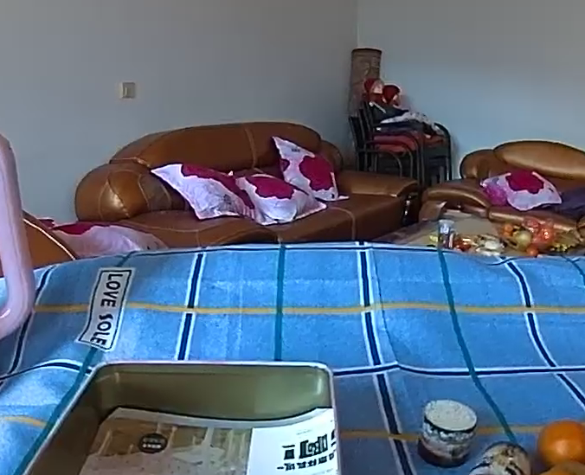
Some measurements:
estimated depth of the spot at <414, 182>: 3.75 meters
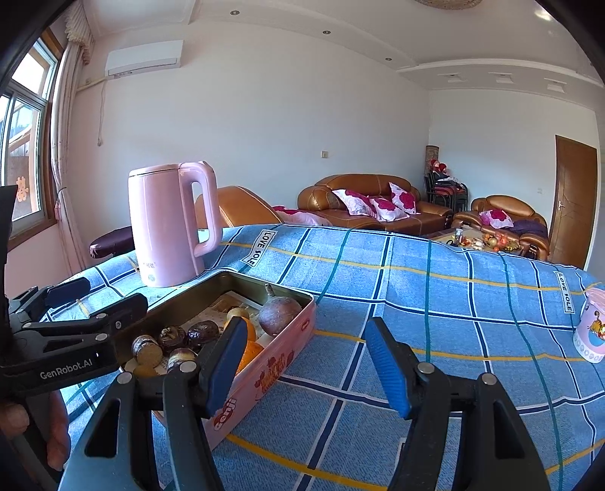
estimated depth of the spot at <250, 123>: 2.07 meters
